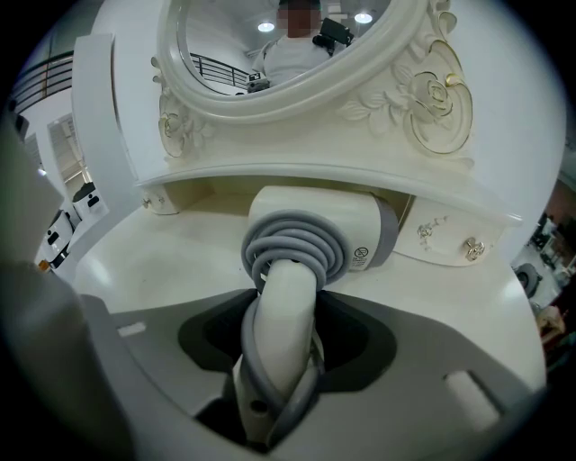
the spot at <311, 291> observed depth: 0.082 m
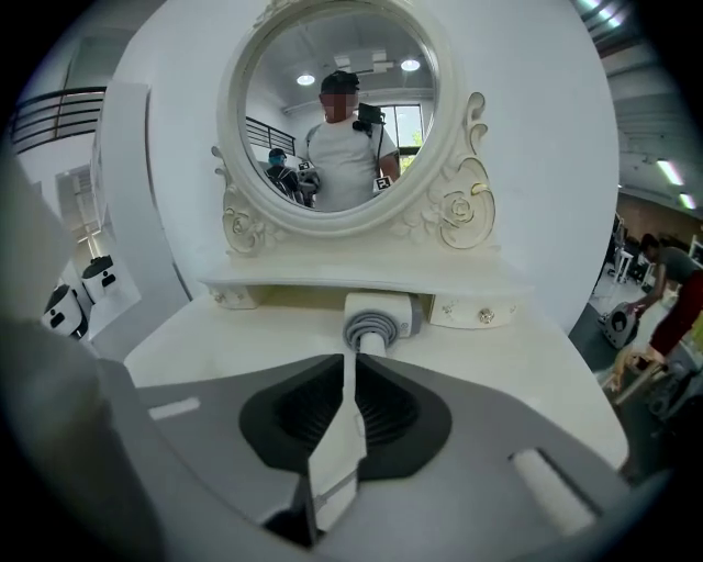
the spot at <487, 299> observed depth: 0.234 m
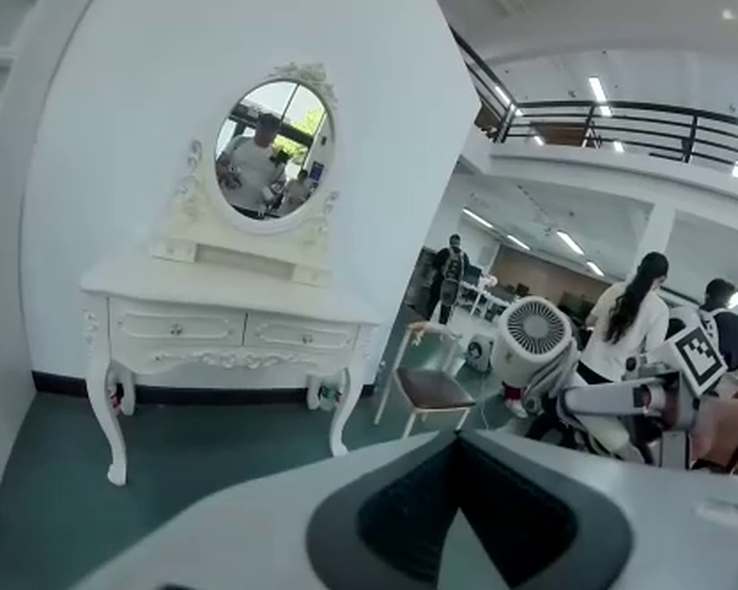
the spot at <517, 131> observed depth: 3.766 m
